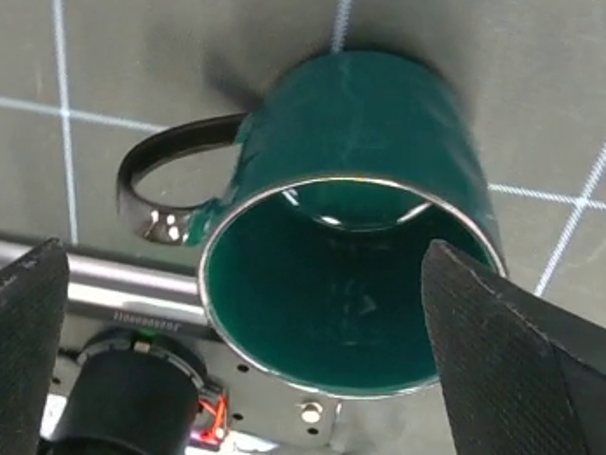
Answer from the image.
**Question:** Left of the end effector or right of it, where's the dark teal cup at (359,171)?
Options: right | left
**Answer:** right

**Question:** What is the projected distance from the fingertips to the dark teal cup at (359,171) along the approach direction?
Options: 59 mm | 32 mm
**Answer:** 32 mm

